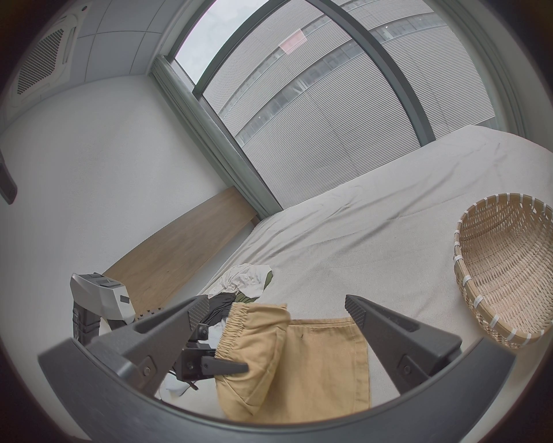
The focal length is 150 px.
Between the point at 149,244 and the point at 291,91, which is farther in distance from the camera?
the point at 291,91

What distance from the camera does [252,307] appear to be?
0.219 metres

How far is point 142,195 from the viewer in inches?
35.00

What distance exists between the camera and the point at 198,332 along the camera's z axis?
0.634 feet

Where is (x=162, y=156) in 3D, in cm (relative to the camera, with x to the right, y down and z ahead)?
(-101.4, -59.0, 107.7)

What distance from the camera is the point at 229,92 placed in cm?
113.5

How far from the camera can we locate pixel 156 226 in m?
0.913

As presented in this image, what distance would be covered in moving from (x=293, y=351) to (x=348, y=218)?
502 mm

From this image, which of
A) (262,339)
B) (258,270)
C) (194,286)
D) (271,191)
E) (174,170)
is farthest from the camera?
(271,191)

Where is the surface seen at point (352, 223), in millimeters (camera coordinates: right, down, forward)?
(287, 5, 519)

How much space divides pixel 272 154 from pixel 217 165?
1.854 feet

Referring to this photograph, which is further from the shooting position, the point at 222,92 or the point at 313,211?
the point at 222,92

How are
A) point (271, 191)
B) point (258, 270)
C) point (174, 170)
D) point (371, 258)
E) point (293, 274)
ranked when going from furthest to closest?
point (271, 191) → point (174, 170) → point (258, 270) → point (293, 274) → point (371, 258)

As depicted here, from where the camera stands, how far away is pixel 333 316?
27.6 centimetres

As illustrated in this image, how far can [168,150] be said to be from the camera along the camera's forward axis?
113.2 cm

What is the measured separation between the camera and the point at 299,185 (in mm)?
1334

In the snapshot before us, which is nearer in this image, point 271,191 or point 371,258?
point 371,258

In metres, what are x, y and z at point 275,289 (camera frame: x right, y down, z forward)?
(0.000, 0.230, 0.486)

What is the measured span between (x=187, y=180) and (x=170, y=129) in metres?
0.633

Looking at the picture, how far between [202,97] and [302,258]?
6.176ft

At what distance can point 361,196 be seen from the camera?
0.653 metres

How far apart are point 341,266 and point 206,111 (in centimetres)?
170.9

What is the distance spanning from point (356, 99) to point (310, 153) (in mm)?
554
